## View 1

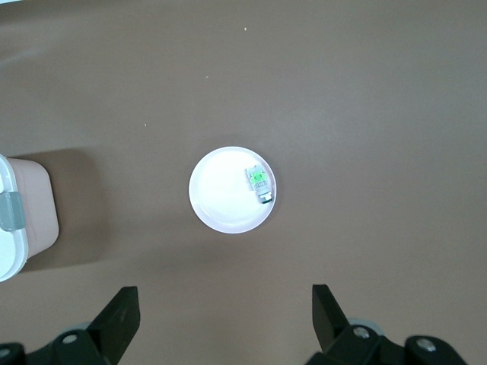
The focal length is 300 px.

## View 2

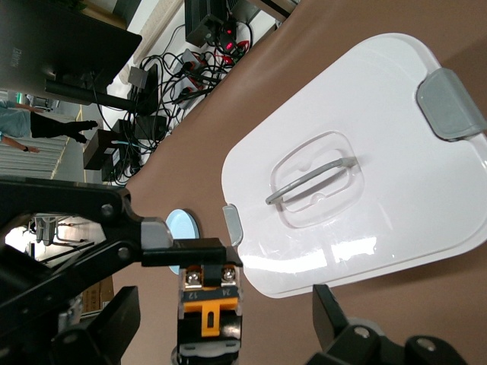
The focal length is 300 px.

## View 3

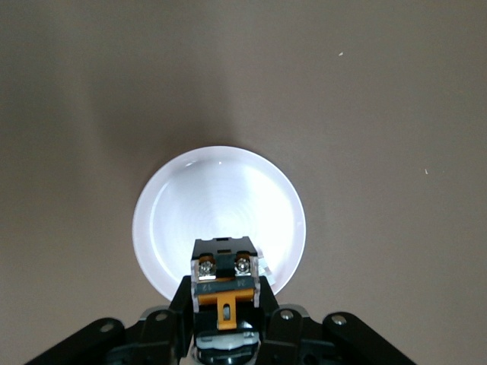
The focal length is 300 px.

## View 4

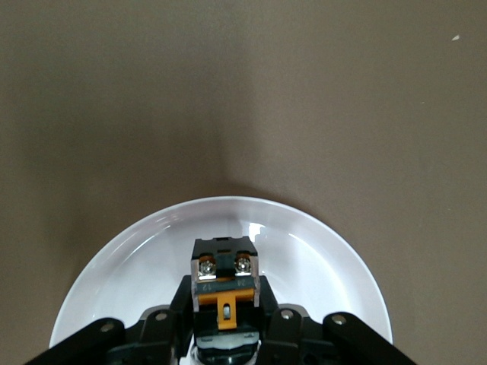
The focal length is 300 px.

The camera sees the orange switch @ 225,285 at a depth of 13 cm.
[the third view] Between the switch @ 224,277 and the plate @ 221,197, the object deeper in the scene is the plate.
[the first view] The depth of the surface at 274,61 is 62 cm.
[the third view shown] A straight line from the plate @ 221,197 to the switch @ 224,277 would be 19 cm long.
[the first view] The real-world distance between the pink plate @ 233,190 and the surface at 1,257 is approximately 43 cm.
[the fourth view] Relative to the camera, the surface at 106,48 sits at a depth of 16 cm.
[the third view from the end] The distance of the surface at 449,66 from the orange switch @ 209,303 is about 44 cm.
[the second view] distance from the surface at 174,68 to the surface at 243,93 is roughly 39 cm
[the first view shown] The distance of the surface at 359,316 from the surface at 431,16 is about 66 cm.
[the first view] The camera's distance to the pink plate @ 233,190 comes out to 63 cm.
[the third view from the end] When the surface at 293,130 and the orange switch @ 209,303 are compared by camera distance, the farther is the surface at 293,130.
